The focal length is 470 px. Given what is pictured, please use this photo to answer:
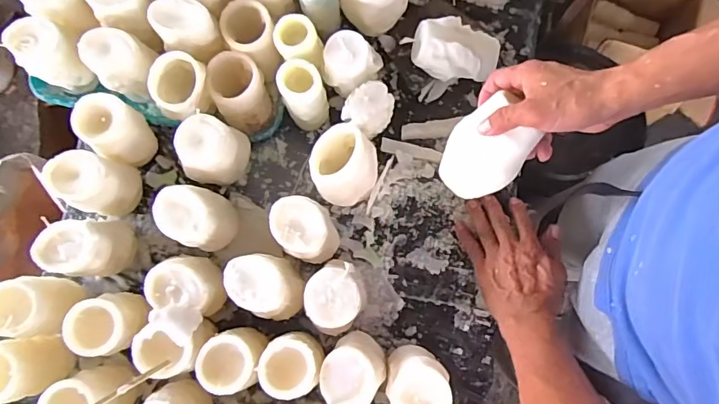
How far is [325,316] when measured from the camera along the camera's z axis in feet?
1.629

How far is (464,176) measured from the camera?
540 millimetres

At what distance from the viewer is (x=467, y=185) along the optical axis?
0.538m

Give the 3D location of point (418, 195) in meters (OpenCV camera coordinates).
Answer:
(0.077, -0.009, 0.622)

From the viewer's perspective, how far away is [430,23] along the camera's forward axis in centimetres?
58.8

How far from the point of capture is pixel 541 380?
41.8cm

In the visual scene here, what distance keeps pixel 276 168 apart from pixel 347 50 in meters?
0.186

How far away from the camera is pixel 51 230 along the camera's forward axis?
0.511m

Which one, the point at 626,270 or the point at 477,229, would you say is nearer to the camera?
the point at 626,270

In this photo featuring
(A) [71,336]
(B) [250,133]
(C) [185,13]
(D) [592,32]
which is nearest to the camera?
(A) [71,336]

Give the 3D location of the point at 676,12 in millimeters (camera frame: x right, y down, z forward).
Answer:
(855, -511, 1273)

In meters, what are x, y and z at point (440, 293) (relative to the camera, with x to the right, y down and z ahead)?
(0.102, 0.116, 0.596)

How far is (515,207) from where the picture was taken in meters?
0.592

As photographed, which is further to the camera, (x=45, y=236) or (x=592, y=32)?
(x=592, y=32)

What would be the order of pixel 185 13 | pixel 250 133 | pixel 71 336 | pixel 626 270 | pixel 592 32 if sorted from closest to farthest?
pixel 626 270 → pixel 71 336 → pixel 185 13 → pixel 250 133 → pixel 592 32

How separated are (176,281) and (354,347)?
204mm

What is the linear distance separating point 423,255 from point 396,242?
0.039 metres

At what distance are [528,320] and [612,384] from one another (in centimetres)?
9.3

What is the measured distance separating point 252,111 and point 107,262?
243 mm

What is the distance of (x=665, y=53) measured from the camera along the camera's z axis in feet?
1.329

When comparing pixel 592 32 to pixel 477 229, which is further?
pixel 592 32

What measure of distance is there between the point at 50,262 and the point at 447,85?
518 mm

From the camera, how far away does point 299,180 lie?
63.8cm
